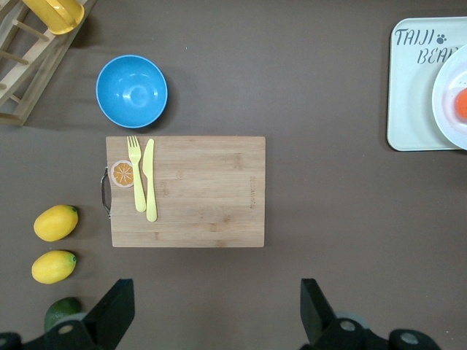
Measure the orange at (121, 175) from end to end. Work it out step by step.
Real size ≈ 5.5 cm
Endpoints: (121, 160), (121, 187)
Size in pixels = 187 - 160 = 27 px
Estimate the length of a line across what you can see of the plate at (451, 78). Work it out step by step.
Real size ≈ 16.8 cm
Endpoints: (449, 57), (449, 140)
Size in pixels = 140 - 57 = 83 px
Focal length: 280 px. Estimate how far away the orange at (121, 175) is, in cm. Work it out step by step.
Distance = focal length · real size / size in pixels = 280 · 5.5 / 27 = 57.0 cm
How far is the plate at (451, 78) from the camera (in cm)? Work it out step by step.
Distance = focal length · real size / size in pixels = 280 · 16.8 / 83 = 56.7 cm
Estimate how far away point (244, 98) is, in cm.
58.1
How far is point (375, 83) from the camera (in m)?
0.58
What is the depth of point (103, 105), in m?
0.53
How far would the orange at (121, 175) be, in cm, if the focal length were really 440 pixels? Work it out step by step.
Distance = focal length · real size / size in pixels = 440 · 5.5 / 27 = 89.6 cm
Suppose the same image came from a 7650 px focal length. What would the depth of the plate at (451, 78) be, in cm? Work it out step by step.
Distance = focal length · real size / size in pixels = 7650 · 16.8 / 83 = 1548.4 cm
